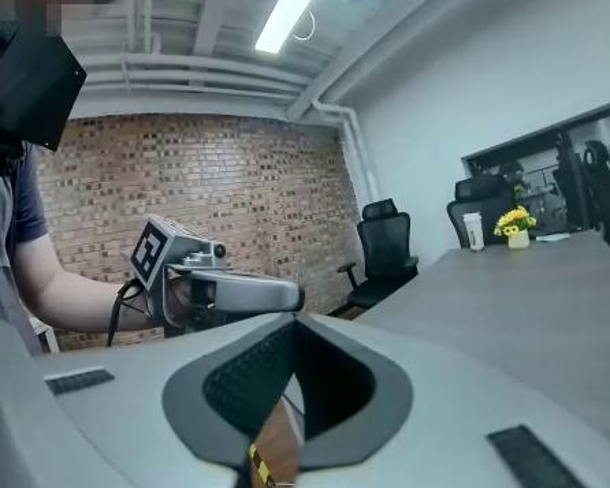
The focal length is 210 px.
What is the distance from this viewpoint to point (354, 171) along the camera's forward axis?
219.5 cm

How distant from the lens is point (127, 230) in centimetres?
125.4

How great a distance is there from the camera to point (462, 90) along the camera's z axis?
1228mm

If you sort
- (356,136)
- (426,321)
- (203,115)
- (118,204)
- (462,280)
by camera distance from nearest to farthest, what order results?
(426,321) → (462,280) → (118,204) → (203,115) → (356,136)

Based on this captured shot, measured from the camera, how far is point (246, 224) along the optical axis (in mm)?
1787

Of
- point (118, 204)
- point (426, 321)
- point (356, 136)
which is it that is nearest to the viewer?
point (426, 321)

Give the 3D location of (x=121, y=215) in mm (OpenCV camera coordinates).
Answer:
(-1390, -161, 1221)

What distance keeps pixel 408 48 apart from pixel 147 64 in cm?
245.9

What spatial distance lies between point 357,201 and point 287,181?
0.989 meters

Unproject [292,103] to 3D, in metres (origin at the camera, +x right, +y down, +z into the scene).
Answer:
(-0.133, -1.560, 1.950)

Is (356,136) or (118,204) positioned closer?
(118,204)

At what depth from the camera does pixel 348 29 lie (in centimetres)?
134.2

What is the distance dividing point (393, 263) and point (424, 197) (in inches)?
29.20

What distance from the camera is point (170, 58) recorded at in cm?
94.9

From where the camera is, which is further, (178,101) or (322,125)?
(322,125)

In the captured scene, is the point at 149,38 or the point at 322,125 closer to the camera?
the point at 149,38

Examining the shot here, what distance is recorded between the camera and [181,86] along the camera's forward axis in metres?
1.234

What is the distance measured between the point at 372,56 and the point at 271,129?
1.241 meters

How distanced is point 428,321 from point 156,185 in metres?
1.865

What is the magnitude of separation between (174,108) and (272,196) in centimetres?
125.9

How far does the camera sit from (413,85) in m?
1.540

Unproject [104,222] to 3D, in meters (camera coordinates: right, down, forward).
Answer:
(-1.492, -0.097, 1.150)

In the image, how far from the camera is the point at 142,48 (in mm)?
814
